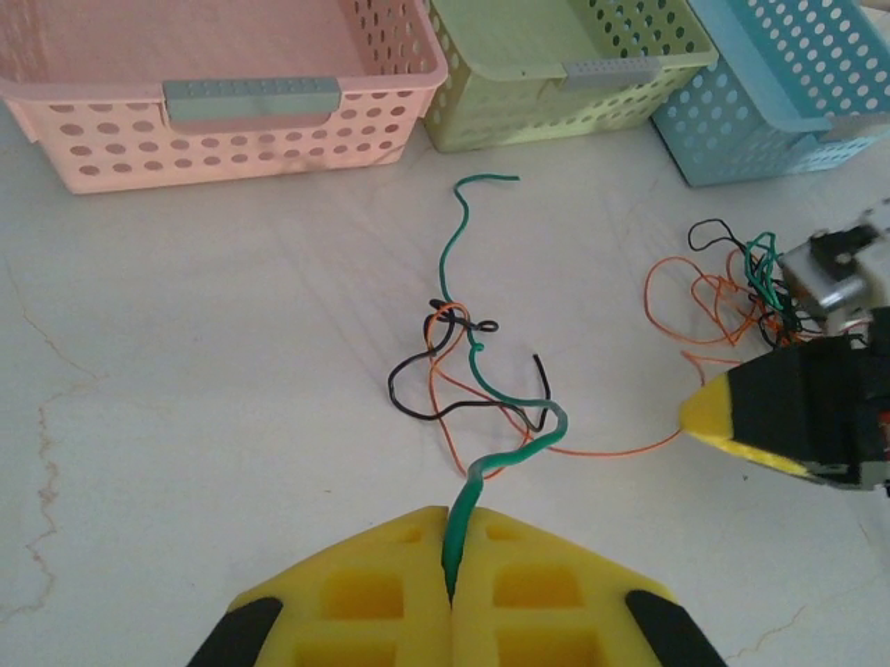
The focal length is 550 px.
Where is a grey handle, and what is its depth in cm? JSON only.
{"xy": [301, 96], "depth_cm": 26.0}
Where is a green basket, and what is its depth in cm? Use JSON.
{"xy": [538, 68], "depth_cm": 32.0}
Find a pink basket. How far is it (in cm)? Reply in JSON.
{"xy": [88, 66], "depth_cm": 32.1}
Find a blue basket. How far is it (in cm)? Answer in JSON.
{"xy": [793, 100], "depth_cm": 53.1}
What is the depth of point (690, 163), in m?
0.432
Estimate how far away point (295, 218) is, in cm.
32.7
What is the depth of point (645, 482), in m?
0.328
